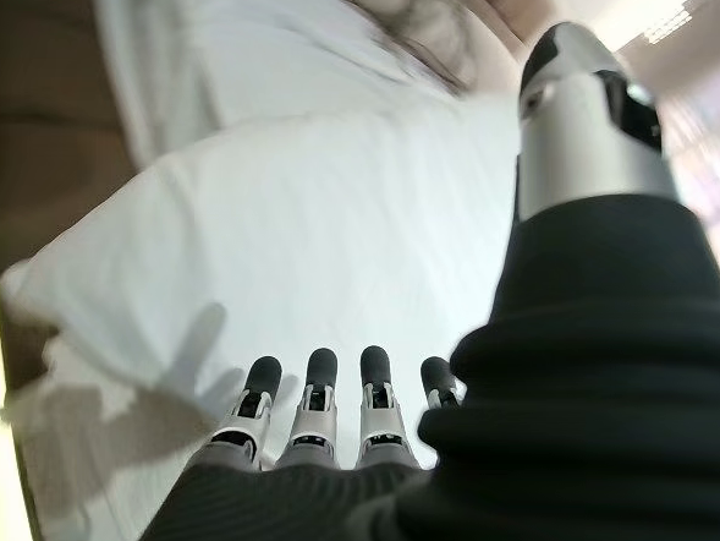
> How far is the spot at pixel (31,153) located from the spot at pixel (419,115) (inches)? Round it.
About 19 inches apart.
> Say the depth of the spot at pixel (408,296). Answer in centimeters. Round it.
It's about 33 centimeters away.
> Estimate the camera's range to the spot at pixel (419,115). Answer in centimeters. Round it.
Roughly 53 centimeters from the viewpoint.
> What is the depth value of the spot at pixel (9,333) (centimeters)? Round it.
Its depth is about 37 centimeters.
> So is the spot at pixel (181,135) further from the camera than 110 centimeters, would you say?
No.
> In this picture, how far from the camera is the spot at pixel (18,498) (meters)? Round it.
0.32 meters.
